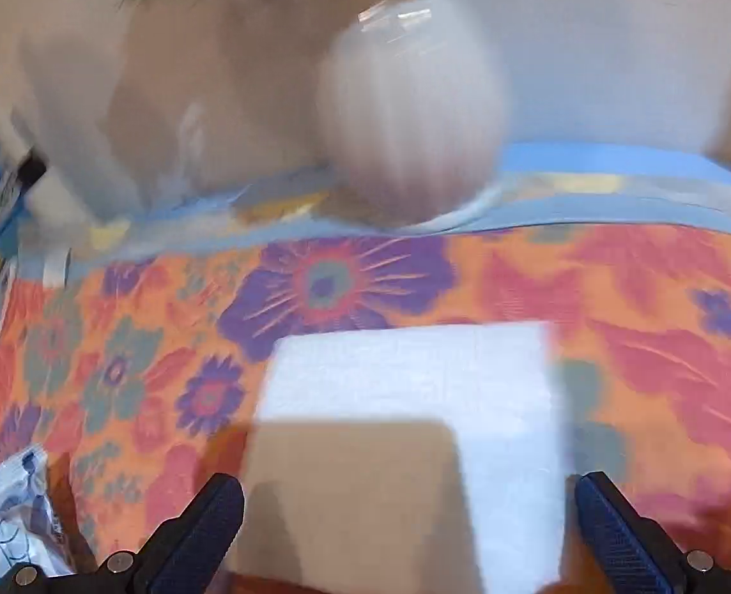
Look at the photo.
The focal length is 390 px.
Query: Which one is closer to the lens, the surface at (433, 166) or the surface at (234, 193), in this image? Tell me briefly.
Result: Looks like the surface at (433, 166).
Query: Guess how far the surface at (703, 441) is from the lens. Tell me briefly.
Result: Roughly 91 millimeters.
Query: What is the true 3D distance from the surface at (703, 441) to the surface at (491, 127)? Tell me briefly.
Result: Roughly 149 millimeters in a straight line.
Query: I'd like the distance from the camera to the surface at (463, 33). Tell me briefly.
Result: About 132 millimeters from the camera.
